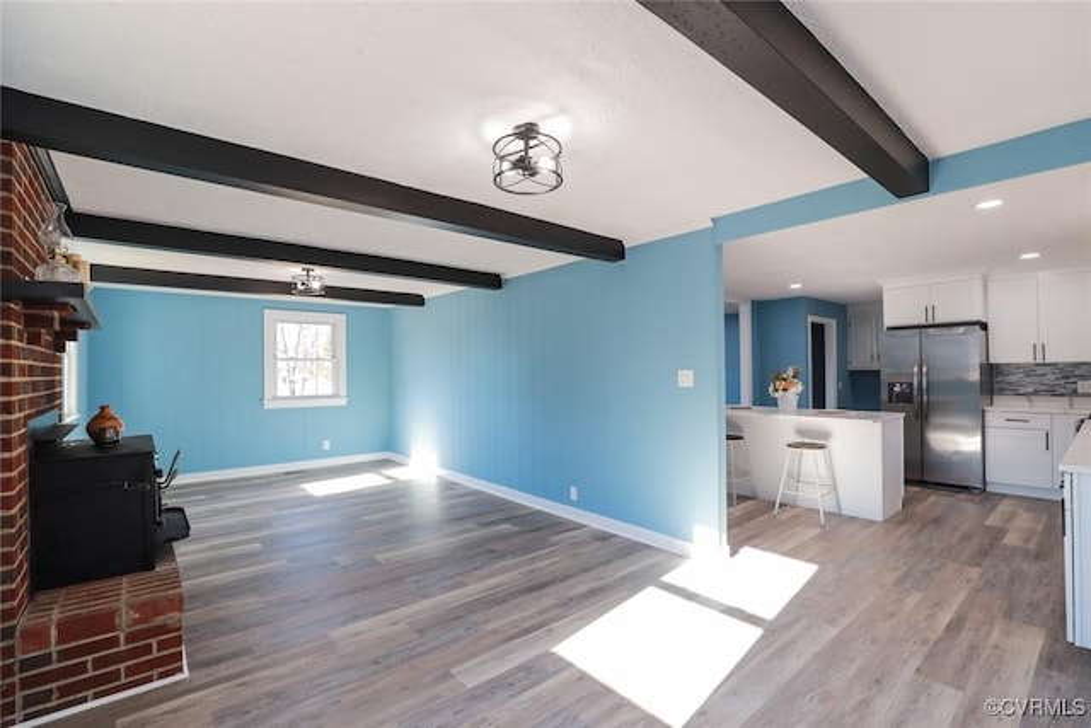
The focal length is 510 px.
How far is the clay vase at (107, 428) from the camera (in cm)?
269.1
